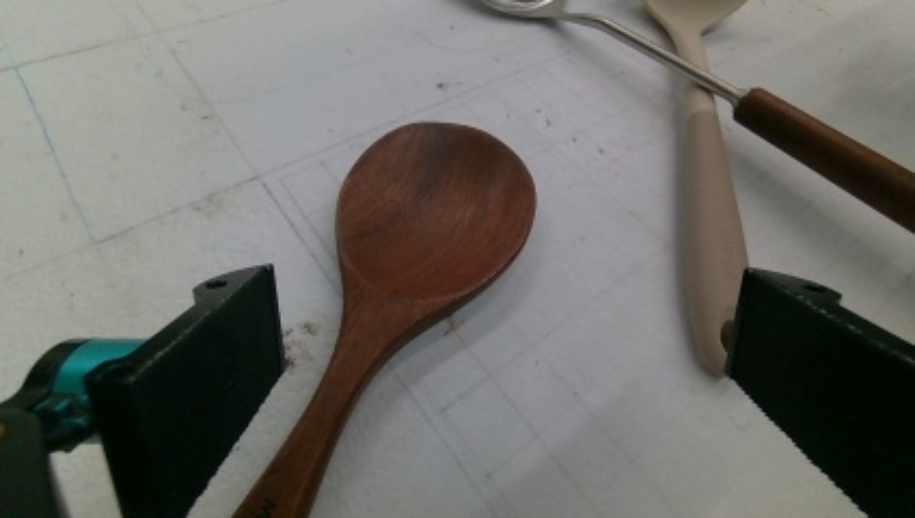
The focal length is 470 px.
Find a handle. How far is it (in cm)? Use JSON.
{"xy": [847, 162], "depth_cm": 19.3}
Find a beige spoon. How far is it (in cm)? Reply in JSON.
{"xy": [711, 173], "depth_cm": 20.3}
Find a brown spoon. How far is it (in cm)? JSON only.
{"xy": [436, 201], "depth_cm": 18.8}
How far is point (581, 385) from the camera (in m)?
0.16
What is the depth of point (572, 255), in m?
0.19
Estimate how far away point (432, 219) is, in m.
0.18
